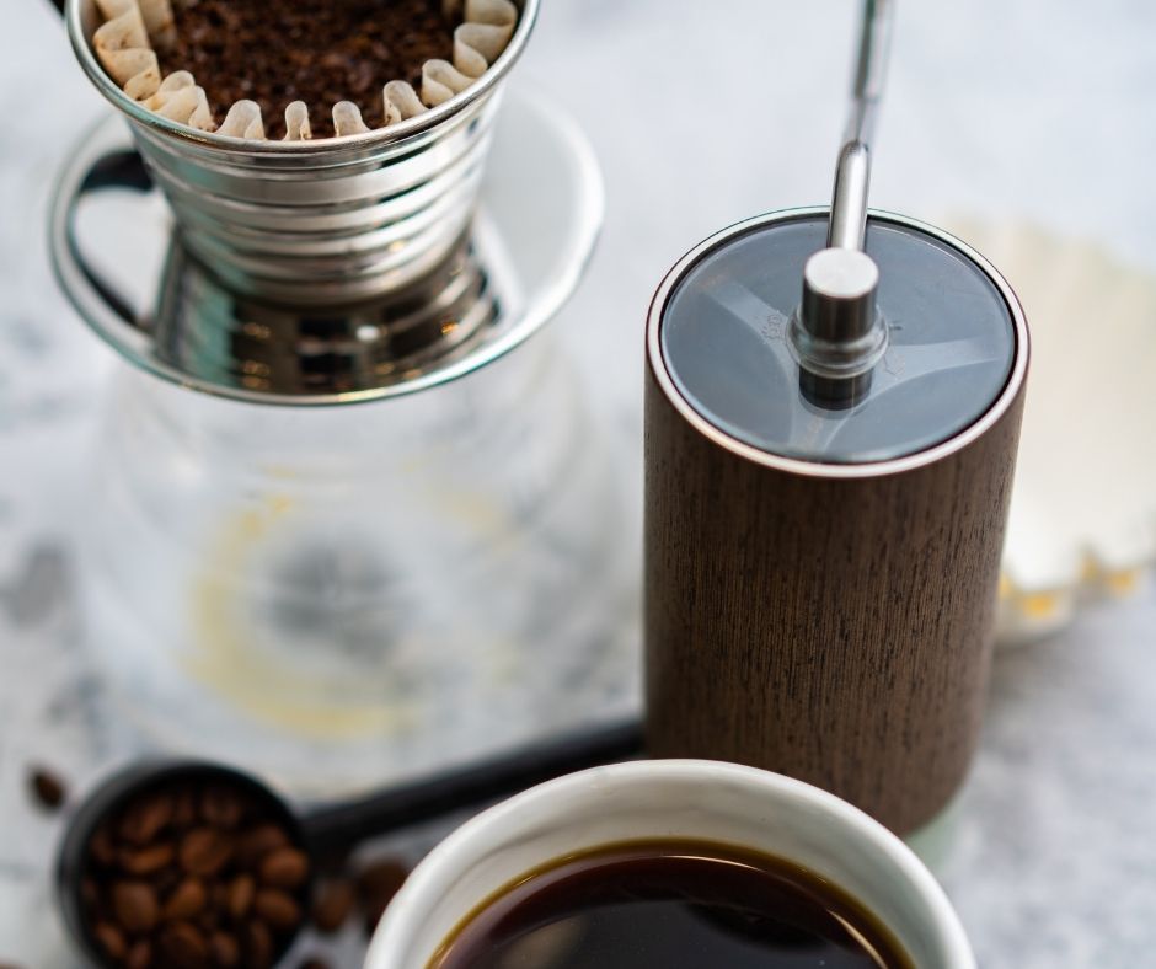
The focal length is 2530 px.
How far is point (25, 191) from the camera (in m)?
0.575
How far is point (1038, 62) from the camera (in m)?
0.593
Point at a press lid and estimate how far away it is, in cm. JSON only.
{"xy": [768, 367], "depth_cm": 34.2}
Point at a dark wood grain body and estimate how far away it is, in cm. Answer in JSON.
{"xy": [823, 614], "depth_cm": 35.4}
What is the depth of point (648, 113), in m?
0.594
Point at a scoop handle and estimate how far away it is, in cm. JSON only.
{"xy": [466, 788], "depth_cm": 45.2}
